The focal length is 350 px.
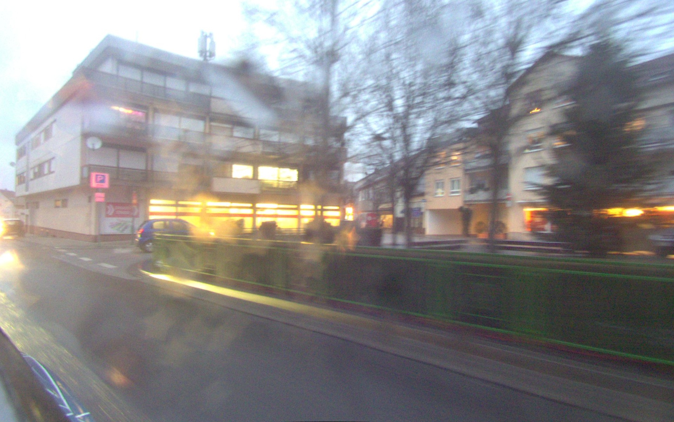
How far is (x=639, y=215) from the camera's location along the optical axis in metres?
10.8

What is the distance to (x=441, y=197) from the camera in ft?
113

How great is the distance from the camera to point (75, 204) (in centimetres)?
2614

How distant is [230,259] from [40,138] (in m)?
35.6

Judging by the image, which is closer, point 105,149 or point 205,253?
point 205,253

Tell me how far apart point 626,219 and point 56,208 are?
38.3m

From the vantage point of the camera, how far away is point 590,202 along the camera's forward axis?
32.5ft

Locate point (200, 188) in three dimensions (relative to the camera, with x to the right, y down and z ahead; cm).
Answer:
(-948, -149, 2539)

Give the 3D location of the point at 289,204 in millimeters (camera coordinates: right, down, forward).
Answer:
(-3721, -422, 30431)

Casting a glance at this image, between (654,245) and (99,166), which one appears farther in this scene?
(99,166)

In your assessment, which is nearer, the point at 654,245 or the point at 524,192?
the point at 654,245

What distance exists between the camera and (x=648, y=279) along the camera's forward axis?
3145mm

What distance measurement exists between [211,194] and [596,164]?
24.6 m

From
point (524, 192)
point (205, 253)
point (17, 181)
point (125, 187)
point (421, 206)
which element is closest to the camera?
point (205, 253)

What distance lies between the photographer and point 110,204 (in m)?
23.5

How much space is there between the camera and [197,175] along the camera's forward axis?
29268mm

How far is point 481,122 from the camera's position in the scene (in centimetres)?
736

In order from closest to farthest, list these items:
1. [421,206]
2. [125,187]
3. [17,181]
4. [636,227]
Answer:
[636,227] → [125,187] → [421,206] → [17,181]

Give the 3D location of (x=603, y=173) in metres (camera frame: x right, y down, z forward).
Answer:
(7.42, -0.95, 9.56)

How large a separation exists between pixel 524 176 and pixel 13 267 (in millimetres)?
29141

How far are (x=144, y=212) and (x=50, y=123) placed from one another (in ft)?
43.3

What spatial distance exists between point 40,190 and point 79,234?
34.1 ft

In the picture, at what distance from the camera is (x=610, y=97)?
13.8ft
